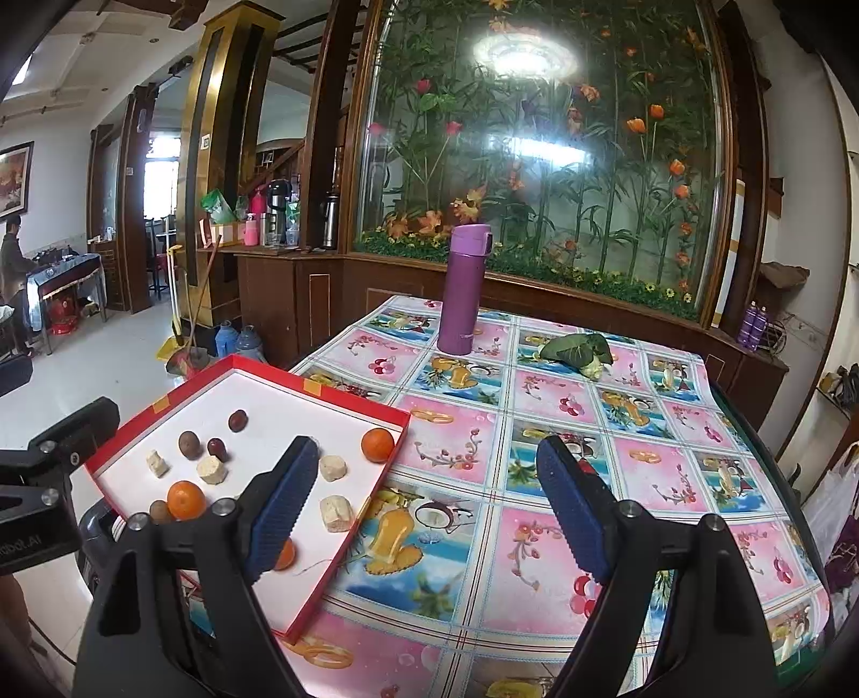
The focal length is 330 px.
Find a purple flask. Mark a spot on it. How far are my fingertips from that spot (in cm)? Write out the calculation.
Where the fingertips would meet: at (428, 445), depth: about 12.9 cm
Purple flask: at (470, 241), depth: about 49.1 cm
Ahead = object depth - fingertip depth = 49.1 - 12.9 = 36.2 cm
Right of the fingertips: about 6.8 cm
Down from the fingertips: about -21.2 cm
Total distance = sqrt(ahead^2 + right^2 + down^2) = sqrt(36.2^2 + 6.8^2 + (-21.2)^2) = 42.5 cm
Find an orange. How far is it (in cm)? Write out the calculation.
Position in the image: (377, 444)
Edge pixels: (368, 459), (385, 429)
Size in pixels = sqrt((385 - 368)^2 + (459 - 429)^2) = 34 px
True size: about 3.4 cm
Distance from the camera = focal length * true size / size in pixels = 330 * 3.4 / 34 = 33.0 cm
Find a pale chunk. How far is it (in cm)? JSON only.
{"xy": [335, 507], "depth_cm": 23.3}
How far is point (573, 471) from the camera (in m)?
0.088
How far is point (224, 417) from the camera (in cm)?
32.4
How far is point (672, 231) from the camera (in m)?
1.143
